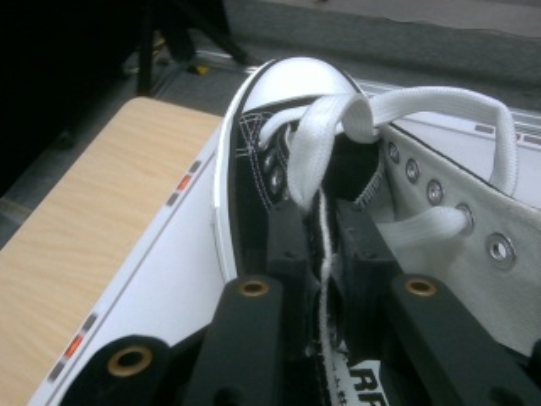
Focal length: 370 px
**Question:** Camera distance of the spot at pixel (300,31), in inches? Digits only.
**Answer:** 60.6

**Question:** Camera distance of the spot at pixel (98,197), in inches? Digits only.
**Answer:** 18.5

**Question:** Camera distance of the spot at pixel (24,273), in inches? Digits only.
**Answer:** 17.2

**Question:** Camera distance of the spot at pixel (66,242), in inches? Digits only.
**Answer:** 17.5

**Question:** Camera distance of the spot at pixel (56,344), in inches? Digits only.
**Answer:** 15.2

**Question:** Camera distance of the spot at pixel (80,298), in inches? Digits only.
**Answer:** 16.0

